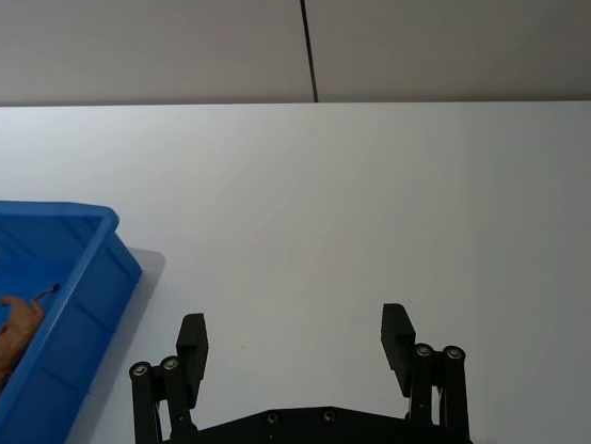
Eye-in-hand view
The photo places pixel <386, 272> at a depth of 33.2 cm.
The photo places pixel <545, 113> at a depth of 40.9 cm.
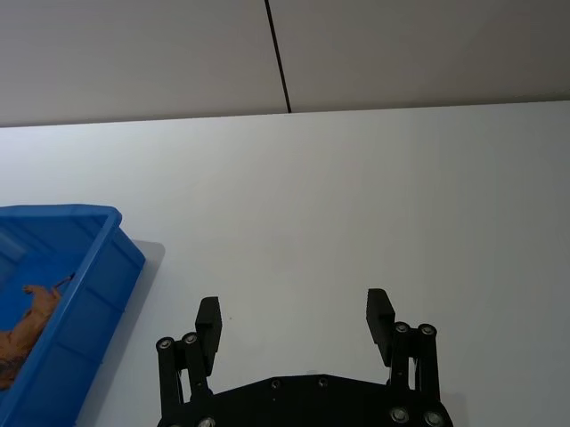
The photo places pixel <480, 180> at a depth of 35.0 cm.
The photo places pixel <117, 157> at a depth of 49.9 cm.
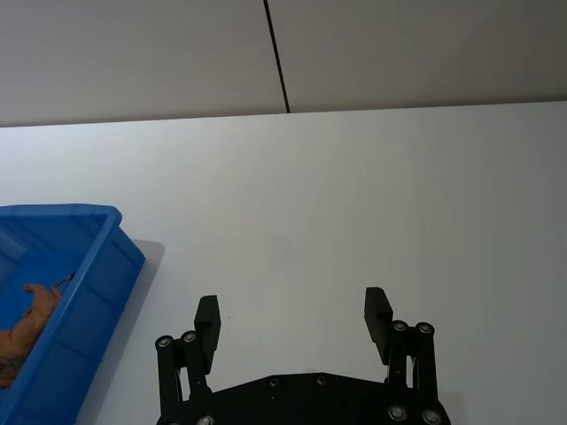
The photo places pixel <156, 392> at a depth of 28.2 cm.
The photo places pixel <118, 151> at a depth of 50.7 cm.
